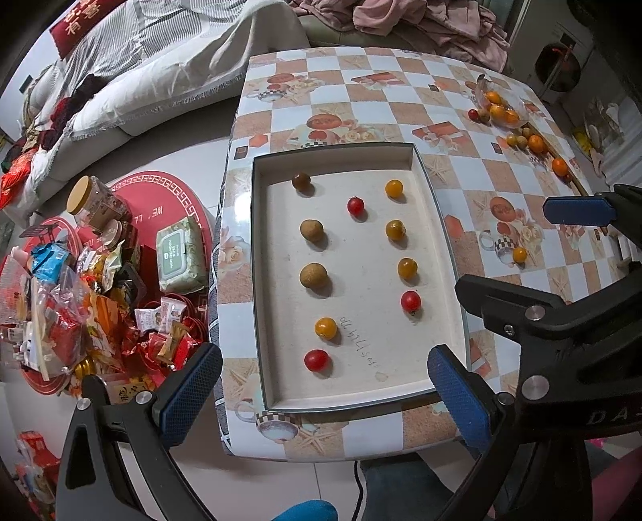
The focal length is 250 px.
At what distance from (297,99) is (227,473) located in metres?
1.21

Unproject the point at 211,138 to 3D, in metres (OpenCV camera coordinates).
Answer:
(-0.565, -0.684, 1.024)

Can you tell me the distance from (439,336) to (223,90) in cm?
117.3

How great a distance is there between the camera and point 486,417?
2.20 inches

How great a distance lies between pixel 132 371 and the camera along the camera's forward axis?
0.41 meters

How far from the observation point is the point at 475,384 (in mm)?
72

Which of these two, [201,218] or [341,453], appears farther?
[201,218]

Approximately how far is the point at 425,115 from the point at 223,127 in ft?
3.58

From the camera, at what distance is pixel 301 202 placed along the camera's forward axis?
0.29 meters

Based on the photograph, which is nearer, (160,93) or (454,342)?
(454,342)

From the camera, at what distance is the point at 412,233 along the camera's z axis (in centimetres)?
27.9

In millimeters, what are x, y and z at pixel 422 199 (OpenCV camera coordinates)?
(127, -95, 290)

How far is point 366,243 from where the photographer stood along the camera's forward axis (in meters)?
0.28

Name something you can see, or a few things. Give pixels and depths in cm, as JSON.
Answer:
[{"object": "white tray", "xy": [441, 241], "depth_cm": 25.6}]

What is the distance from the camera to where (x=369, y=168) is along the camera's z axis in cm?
30.5

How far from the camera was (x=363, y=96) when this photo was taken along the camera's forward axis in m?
0.35

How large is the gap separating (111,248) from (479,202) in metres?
0.76

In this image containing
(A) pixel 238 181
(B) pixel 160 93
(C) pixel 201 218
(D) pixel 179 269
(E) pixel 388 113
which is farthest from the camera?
(B) pixel 160 93
